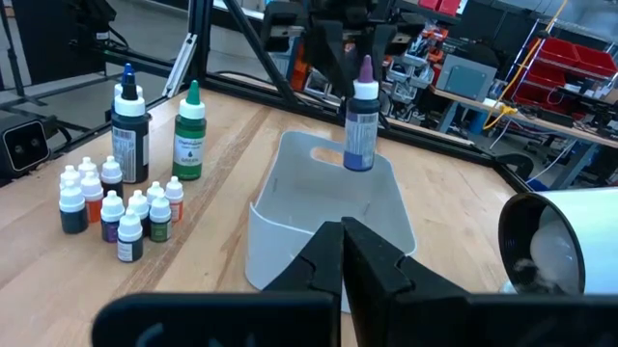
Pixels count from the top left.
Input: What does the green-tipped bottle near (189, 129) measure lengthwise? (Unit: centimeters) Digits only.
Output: 11.9
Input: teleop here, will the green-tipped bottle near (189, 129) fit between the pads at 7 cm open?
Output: Yes
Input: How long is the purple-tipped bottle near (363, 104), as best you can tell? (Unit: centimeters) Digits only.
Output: 11.9
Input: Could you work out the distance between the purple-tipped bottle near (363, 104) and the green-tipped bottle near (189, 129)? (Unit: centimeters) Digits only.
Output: 19.6
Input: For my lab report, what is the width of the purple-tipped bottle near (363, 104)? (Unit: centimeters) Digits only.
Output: 3.1
